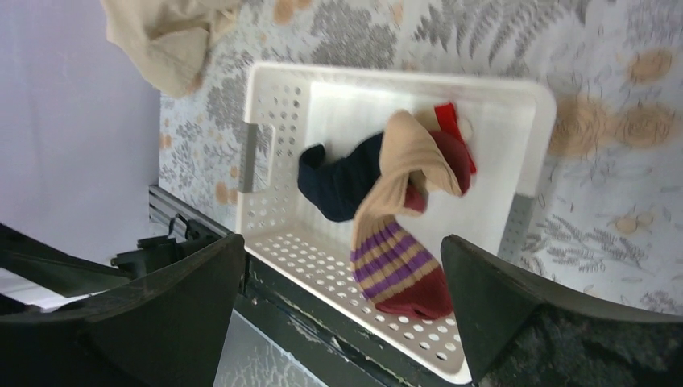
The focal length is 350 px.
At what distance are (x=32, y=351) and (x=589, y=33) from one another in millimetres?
323

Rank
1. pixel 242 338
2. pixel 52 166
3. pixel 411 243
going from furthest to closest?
pixel 52 166, pixel 242 338, pixel 411 243

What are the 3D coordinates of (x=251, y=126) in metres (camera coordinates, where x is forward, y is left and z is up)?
(0.381, 0.102, 0.078)

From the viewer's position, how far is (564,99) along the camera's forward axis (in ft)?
0.845

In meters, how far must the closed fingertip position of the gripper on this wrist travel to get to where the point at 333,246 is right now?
0.275

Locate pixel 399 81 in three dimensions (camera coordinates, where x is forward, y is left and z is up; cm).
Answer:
(26.5, -4.2, 8.9)

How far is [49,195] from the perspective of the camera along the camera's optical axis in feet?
2.175

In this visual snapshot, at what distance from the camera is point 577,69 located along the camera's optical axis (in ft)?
0.822

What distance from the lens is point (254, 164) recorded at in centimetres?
39.8

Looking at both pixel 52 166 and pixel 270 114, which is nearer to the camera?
pixel 270 114

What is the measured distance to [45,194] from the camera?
0.658 meters

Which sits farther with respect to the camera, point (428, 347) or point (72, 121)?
point (72, 121)

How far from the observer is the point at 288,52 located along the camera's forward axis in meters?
0.448

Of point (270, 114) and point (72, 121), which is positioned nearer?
point (270, 114)

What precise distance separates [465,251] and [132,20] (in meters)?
0.508

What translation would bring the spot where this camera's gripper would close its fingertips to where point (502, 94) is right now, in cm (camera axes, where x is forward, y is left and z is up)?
(8.8, -10.9, 8.9)

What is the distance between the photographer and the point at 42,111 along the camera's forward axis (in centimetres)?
62.2

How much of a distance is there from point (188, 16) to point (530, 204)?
486mm

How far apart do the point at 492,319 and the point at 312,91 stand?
1.210ft

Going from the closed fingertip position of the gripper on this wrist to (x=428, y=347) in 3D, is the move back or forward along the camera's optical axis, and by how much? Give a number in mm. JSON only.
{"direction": "forward", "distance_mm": 127}

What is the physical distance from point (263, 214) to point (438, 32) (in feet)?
0.904

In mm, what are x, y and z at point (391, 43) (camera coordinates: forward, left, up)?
(349, -47, 154)

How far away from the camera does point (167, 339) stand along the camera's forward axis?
0.085 metres

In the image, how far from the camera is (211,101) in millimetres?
581

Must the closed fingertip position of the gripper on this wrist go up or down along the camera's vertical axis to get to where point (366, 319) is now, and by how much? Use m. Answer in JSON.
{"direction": "down", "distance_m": 0.086}

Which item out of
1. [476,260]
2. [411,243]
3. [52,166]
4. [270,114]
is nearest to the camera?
[476,260]

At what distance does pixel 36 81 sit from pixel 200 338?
29.49 inches
